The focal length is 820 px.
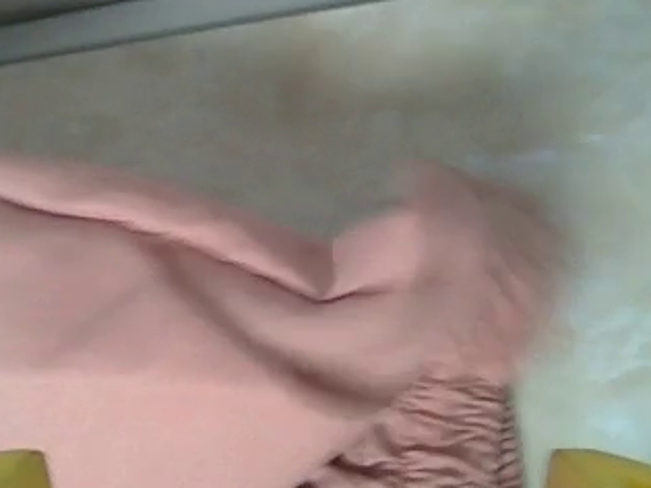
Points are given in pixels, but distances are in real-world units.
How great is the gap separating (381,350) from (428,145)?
102 mm

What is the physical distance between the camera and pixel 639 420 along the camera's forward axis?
0.247 m

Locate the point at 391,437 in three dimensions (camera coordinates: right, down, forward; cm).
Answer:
(2.0, 5.8, 25.2)

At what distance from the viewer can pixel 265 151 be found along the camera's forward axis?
0.326m

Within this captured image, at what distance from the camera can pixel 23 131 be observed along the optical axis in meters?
0.391

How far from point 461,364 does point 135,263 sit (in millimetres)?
99

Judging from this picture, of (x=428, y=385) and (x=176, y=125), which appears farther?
(x=176, y=125)

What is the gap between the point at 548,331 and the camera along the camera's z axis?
264mm

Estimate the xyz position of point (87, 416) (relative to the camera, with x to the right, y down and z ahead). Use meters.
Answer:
(-0.063, 0.046, 0.217)

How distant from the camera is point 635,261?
0.845ft

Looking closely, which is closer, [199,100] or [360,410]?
[360,410]

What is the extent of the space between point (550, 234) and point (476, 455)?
7.5cm

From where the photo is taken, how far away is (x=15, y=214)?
229 mm

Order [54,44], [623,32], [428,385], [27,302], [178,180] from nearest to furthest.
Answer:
[27,302], [428,385], [623,32], [178,180], [54,44]

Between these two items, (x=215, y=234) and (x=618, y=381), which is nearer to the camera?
(x=215, y=234)

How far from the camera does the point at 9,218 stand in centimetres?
22.8

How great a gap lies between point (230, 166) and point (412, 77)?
83 millimetres

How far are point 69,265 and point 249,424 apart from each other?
0.214 feet

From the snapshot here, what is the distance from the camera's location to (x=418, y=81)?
0.305 m

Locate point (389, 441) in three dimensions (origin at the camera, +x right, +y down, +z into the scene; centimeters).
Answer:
(1.9, 5.9, 25.2)

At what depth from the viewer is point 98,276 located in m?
0.221

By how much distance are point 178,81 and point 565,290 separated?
0.190 m

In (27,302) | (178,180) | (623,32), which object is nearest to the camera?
(27,302)
